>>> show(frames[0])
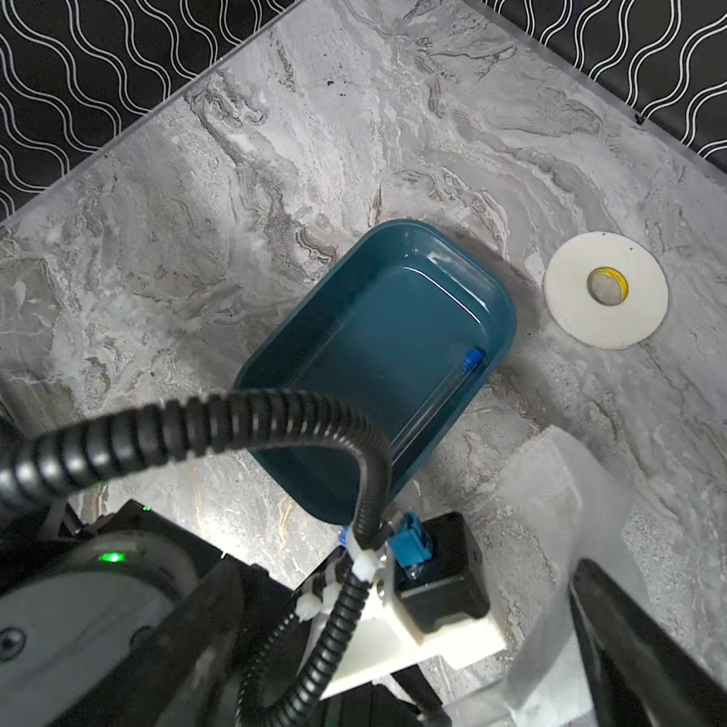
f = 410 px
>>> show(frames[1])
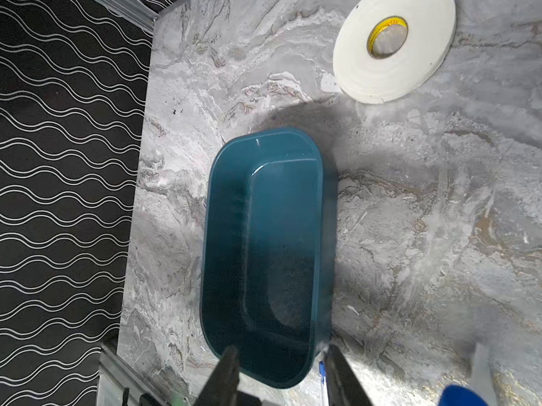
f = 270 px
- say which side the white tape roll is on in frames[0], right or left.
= right
